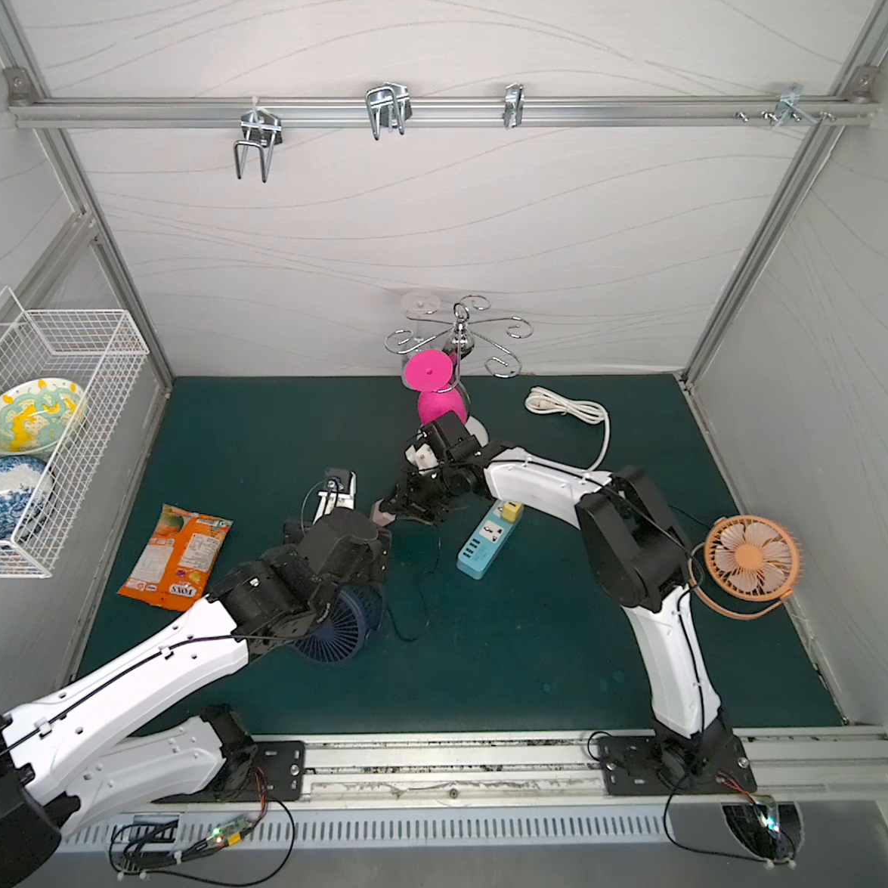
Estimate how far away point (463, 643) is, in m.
0.865
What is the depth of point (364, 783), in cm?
74.6
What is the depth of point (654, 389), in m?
1.223
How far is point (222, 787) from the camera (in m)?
0.652
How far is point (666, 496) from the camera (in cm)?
59.8
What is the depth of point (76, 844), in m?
0.704
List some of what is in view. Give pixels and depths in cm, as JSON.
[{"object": "aluminium base rail", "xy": [343, 768], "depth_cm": 76.4}, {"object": "orange snack packet", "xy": [181, 552], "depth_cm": 93.5}, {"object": "yellow patterned bowl", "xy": [30, 417], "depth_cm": 71.6}]
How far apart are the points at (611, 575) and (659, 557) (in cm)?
5.4
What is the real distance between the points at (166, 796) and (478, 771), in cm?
41.6
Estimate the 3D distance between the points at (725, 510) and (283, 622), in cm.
86.8
